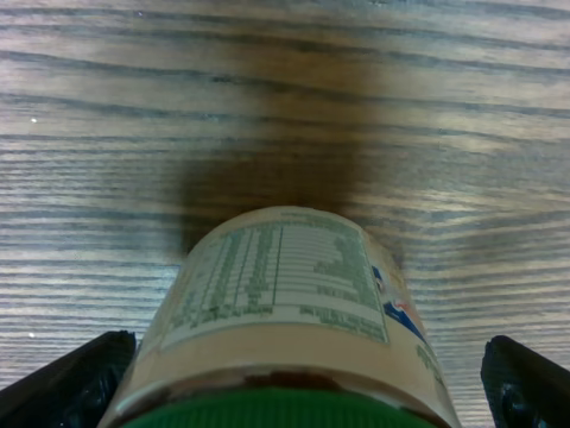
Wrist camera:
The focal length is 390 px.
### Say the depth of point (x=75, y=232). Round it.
Maybe 11 cm.

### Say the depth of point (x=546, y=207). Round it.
Maybe 10 cm.

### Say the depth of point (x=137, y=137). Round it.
Maybe 10 cm.

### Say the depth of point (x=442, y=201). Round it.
Maybe 10 cm.

